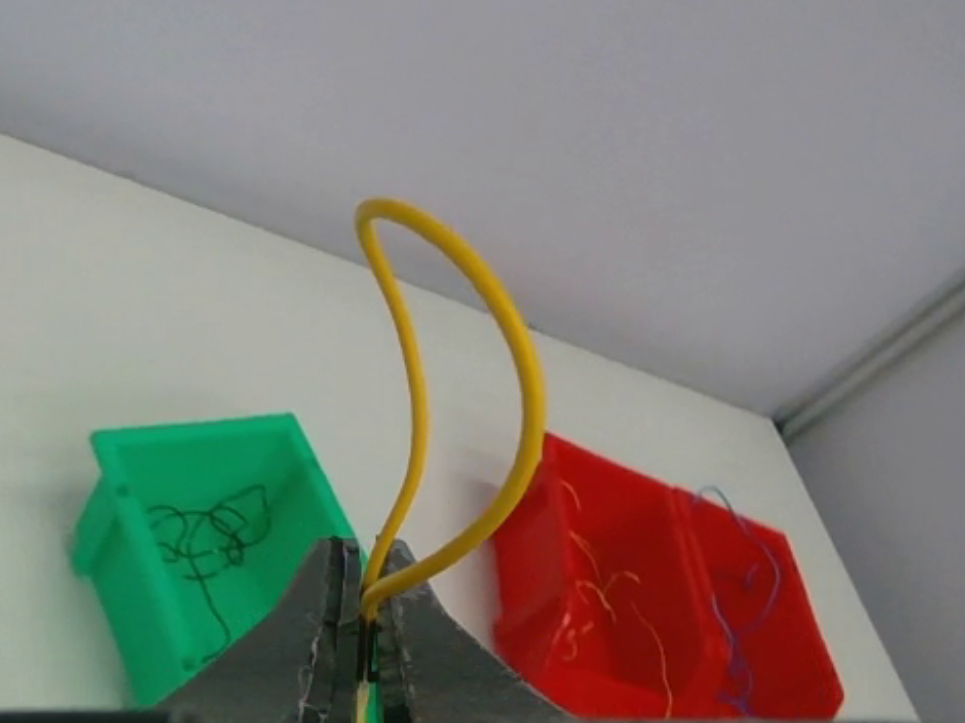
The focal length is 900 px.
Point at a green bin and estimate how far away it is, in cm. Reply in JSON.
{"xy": [136, 567], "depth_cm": 40.8}
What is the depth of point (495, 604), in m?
0.607
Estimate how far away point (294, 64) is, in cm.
65.0
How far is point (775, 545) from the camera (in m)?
0.683
